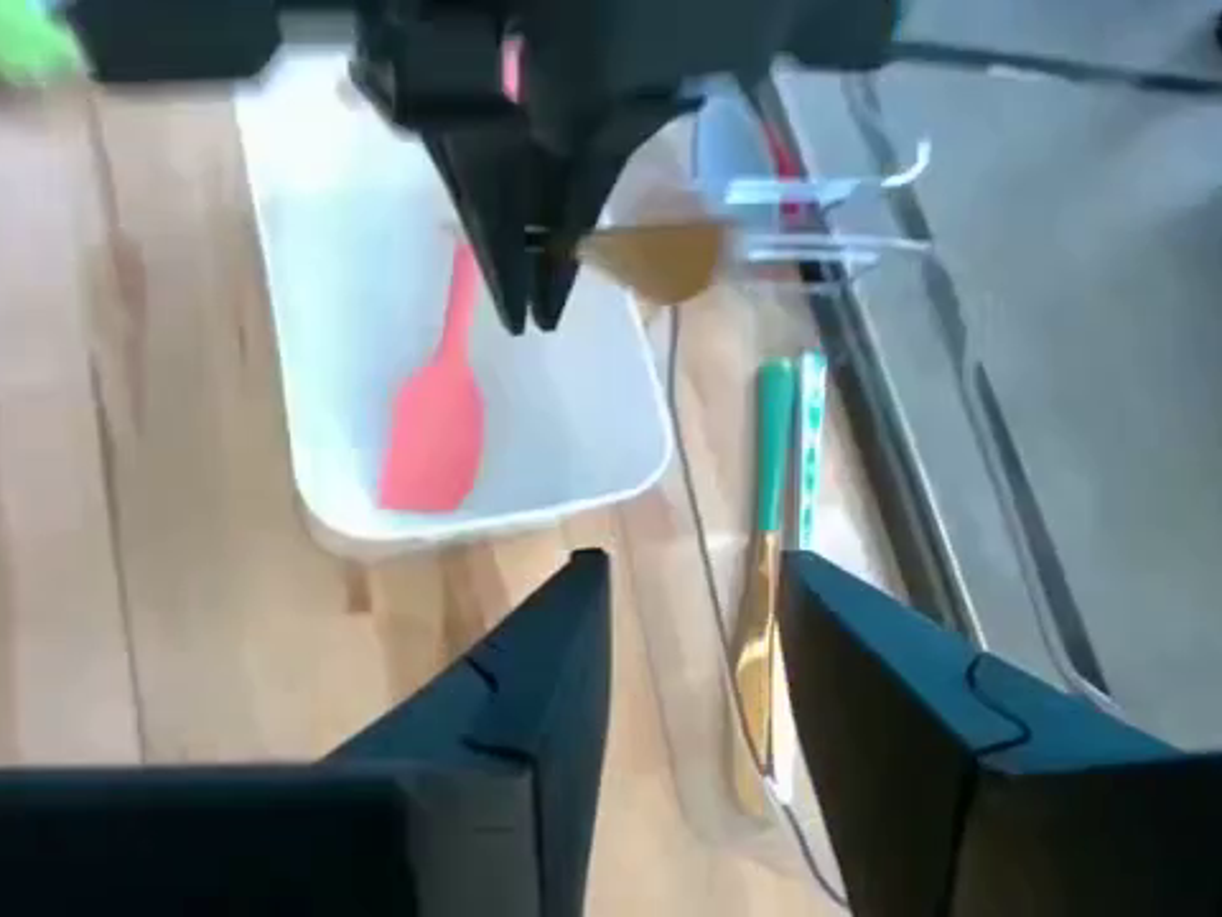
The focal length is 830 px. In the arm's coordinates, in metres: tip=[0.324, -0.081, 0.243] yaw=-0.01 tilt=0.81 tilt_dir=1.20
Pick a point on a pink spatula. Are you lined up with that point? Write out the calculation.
Pink spatula: pixel (434, 421)
Going straight down, the gripper lands at: (439, 723)
Error right in the picture ≈ -0.016 m
Error up in the picture ≈ 0.120 m
Picture right, in the arm's axes = (cos(yaw), sin(yaw)) = (cos(-0.01), sin(-0.01)) = (1.000, -0.010)
Picture up, in the arm's axes = (-sin(yaw), cos(yaw)) = (0.010, 1.000)
Move = error right × picture right + error up × picture up = -0.016 × (1.000, -0.010) + 0.120 × (0.010, 1.000) = (-0.015, 0.120) m
Target = tip + move = (0.324, -0.081) + (-0.015, 0.120) = (0.309, 0.039) m
Length of the move = √((-0.015)² + 0.120²) = 0.121 m
Lined up (within 0.02 m)? 0.121 ≥ 0.02, so no
